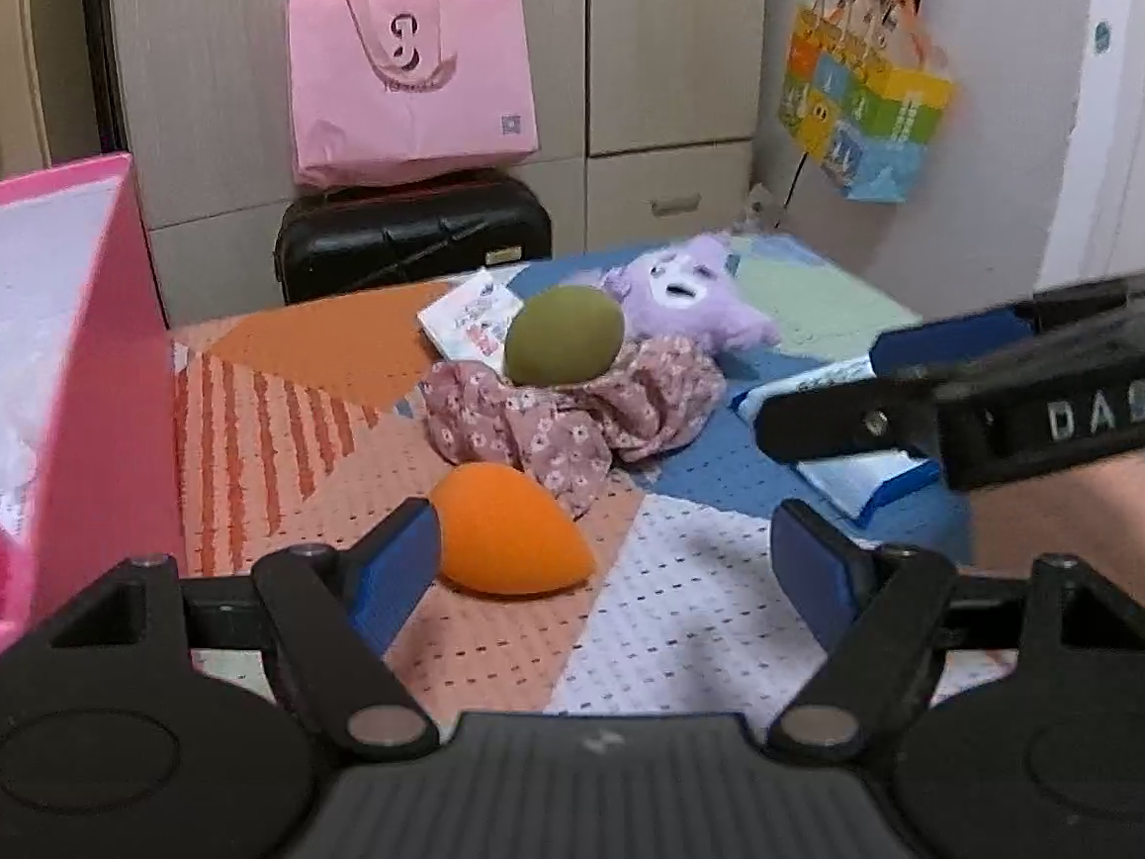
> How wide does the hand have to open to take the olive-green ball at pixel (x=564, y=334), in mm? Use a full sentence.
The breadth of the olive-green ball at pixel (x=564, y=334) is about 45 millimeters.
> The purple plush toy at pixel (x=690, y=294) or the patchwork table cover at pixel (x=690, y=620), farther from camera? Use a full sentence.
When the purple plush toy at pixel (x=690, y=294) and the patchwork table cover at pixel (x=690, y=620) are compared by camera distance, the farther is the purple plush toy.
> I'd like to know which is nearer the camera: the orange teardrop sponge at pixel (x=514, y=531) or the olive-green ball at pixel (x=564, y=334). Use a full sentence.
Looking at the orange teardrop sponge at pixel (x=514, y=531) and the olive-green ball at pixel (x=564, y=334), the camera sits closer to the orange teardrop sponge.
> Of the crumpled floral cloth at pixel (x=572, y=413) and the open pink box at pixel (x=107, y=363), which sits deeper in the scene? Use a full sentence.
Of the crumpled floral cloth at pixel (x=572, y=413) and the open pink box at pixel (x=107, y=363), the one with the larger depth is the crumpled floral cloth.
